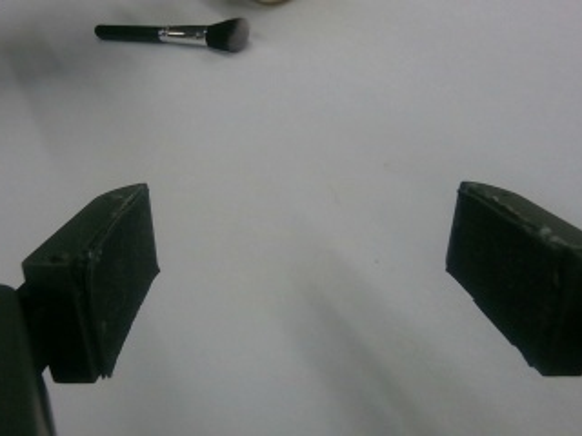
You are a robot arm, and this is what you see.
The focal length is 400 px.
Work out which of the spot at pixel [73, 40] and the spot at pixel [504, 79] is closer to the camera.

The spot at pixel [504, 79].

What's the range from the camera to the spot at pixel [275, 128]?

0.244 m.

What's the z-distance of the spot at pixel [108, 97] from the camera?

0.297 m.

Determine the distance from the spot at pixel [531, 122] to the spot at pixel [73, 40].

0.388 m.

The spot at pixel [539, 342] closer than the spot at pixel [531, 122]? Answer yes or no.

Yes.

Now find how far the spot at pixel [224, 188] is from the spot at pixel [275, 128].

0.053 m.

Would the spot at pixel [224, 188] be more than 0.41 m from the camera in this shot? Answer yes or no.

No.

Please give distance of the spot at pixel [108, 97] from the spot at pixel [539, 342].

0.312 m.

